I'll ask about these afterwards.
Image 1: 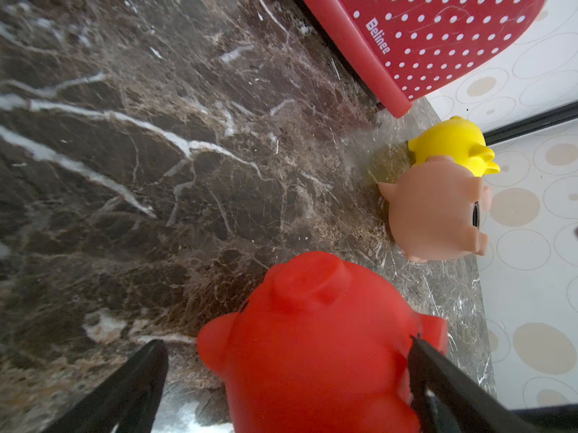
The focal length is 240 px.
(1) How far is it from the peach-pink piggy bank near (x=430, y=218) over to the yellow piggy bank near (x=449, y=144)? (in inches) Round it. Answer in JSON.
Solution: {"value_in": 7}
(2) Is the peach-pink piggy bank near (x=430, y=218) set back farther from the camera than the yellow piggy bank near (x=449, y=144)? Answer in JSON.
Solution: {"value": false}
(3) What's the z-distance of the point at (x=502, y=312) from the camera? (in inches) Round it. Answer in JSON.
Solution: {"value_in": 26}
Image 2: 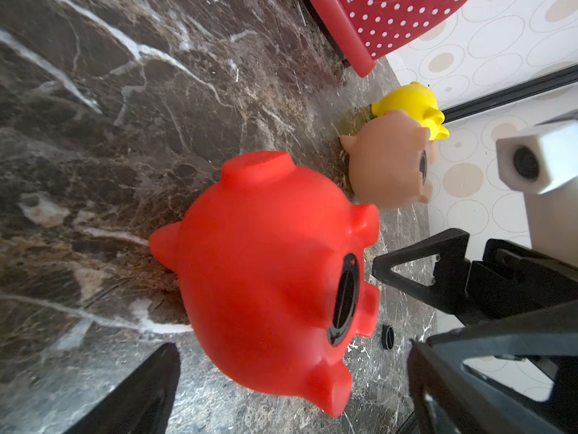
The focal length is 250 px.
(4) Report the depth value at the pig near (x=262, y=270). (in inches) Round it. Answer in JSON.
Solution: {"value_in": 4}
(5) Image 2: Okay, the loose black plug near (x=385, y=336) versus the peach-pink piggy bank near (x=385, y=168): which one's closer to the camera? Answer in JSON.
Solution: {"value": "peach-pink piggy bank"}
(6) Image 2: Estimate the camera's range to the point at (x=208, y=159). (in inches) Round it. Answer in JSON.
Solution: {"value_in": 7}
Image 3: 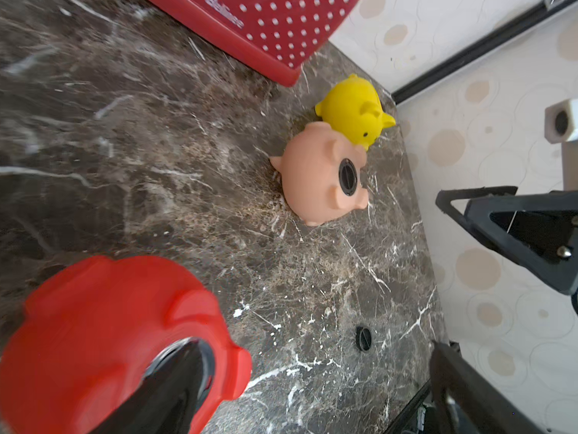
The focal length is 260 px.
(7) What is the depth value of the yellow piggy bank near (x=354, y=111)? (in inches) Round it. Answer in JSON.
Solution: {"value_in": 16}
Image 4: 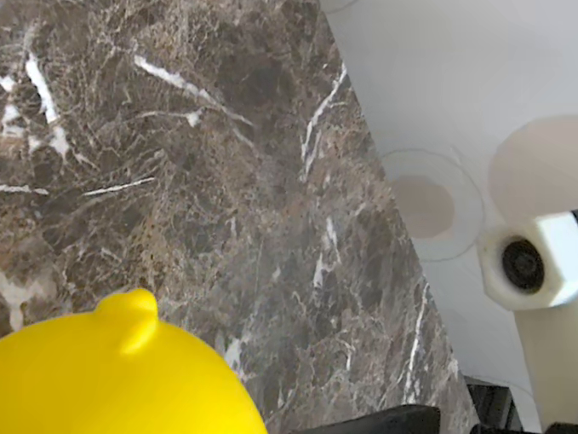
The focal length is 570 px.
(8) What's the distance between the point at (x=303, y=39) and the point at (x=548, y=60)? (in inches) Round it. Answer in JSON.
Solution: {"value_in": 7}
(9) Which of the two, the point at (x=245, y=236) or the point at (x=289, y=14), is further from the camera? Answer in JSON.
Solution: {"value": "point at (x=289, y=14)"}
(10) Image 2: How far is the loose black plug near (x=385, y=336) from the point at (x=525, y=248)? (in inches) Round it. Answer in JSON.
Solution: {"value_in": 10}
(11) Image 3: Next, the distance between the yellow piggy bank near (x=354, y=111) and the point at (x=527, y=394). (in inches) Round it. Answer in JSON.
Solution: {"value_in": 30}
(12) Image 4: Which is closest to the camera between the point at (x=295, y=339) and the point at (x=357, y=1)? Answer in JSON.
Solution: {"value": "point at (x=295, y=339)"}
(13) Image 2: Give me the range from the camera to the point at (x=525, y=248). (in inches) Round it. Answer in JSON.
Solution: {"value_in": 7}
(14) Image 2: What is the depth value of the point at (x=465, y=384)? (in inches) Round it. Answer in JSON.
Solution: {"value_in": 3}
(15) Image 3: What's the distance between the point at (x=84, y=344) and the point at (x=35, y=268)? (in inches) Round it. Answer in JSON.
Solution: {"value_in": 4}
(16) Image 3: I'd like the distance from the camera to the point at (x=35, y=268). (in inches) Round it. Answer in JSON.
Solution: {"value_in": 8}
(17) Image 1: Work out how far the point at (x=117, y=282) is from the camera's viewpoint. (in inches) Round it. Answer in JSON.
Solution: {"value_in": 5}
